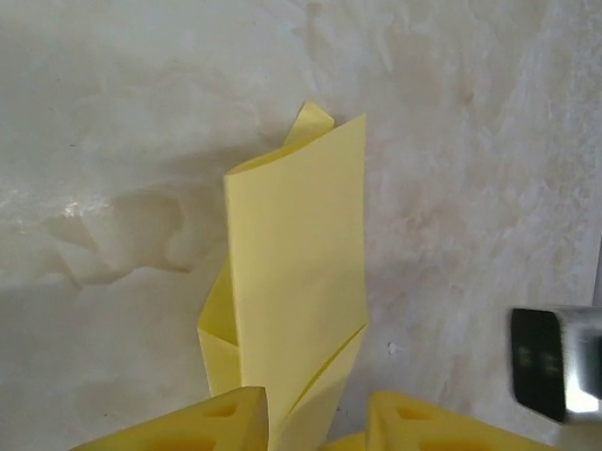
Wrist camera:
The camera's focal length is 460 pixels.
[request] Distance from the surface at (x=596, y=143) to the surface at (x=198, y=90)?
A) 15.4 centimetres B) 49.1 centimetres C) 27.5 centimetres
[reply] B)
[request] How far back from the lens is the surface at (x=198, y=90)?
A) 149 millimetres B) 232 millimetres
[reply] A)
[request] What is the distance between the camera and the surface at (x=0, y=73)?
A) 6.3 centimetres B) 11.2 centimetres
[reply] B)
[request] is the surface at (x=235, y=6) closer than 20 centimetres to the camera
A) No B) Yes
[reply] B)
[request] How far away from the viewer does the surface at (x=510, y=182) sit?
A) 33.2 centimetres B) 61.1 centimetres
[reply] A)
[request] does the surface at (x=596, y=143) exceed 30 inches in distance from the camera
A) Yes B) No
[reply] B)
